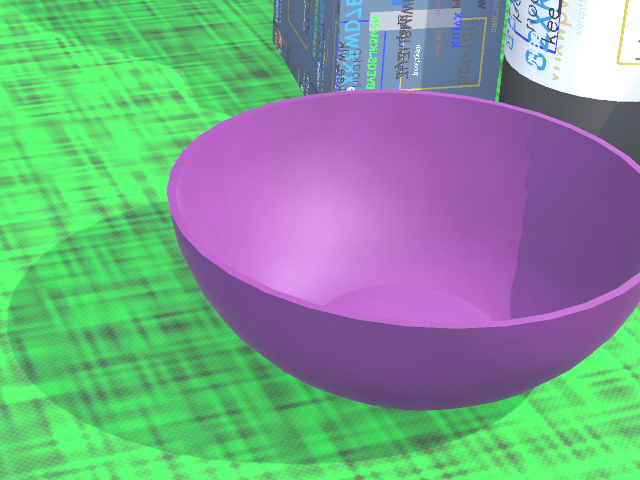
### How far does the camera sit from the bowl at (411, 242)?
58.8 centimeters

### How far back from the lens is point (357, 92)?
58.7 centimeters

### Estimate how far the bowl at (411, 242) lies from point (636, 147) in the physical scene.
12.4 centimeters

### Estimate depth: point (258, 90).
73.1 centimeters

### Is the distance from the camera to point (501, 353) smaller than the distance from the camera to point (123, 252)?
yes

